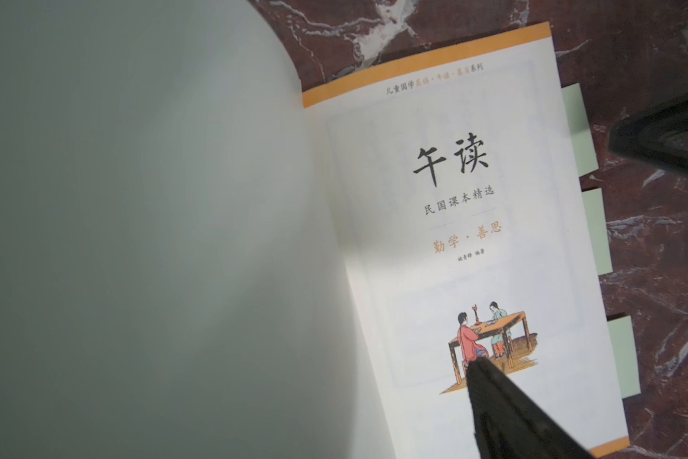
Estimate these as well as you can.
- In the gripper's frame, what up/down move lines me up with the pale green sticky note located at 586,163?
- 3.6 centimeters up.
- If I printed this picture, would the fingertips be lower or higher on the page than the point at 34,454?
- Higher.
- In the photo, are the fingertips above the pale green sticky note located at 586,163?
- No.
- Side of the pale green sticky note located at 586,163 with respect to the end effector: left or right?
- Right.
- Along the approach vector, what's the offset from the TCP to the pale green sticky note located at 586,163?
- Approximately 10.5 centimeters.
